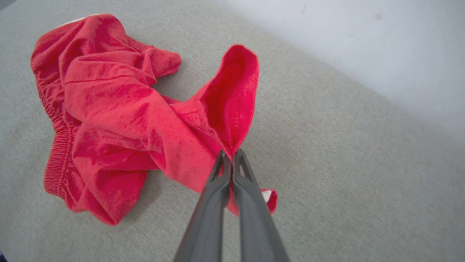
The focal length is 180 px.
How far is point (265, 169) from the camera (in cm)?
21.8
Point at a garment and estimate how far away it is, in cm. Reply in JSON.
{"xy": [129, 132], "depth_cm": 16.2}
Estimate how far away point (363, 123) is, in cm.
25.9
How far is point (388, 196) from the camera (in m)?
0.217
